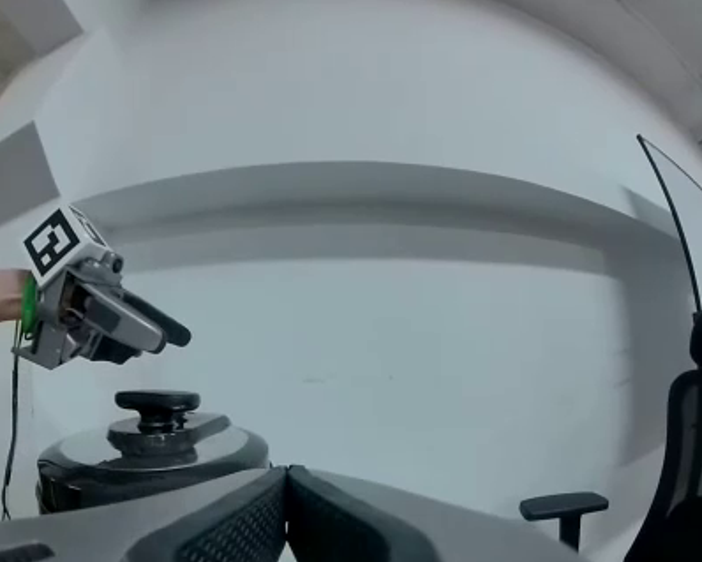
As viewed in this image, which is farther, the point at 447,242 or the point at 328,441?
the point at 447,242

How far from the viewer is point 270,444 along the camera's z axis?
49.0cm

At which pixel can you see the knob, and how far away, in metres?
[156, 406], 0.192 metres

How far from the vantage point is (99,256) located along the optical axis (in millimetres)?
208

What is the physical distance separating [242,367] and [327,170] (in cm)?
47.0

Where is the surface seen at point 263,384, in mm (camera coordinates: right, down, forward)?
(-188, 227, 529)

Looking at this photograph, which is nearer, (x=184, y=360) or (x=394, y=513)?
(x=394, y=513)

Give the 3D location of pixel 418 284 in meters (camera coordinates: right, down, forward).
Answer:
(0.166, 0.006, 0.663)

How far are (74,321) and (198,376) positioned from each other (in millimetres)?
398

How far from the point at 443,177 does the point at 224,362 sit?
0.656 metres

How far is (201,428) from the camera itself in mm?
221

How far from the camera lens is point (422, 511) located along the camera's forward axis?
0.203ft

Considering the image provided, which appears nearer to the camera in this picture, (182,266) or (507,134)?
(182,266)

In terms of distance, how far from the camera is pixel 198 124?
1.766ft

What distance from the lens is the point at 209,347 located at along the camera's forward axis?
0.532 meters

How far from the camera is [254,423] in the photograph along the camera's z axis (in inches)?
19.63

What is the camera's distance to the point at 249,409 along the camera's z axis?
0.506 metres

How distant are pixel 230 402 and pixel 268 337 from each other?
0.174 m
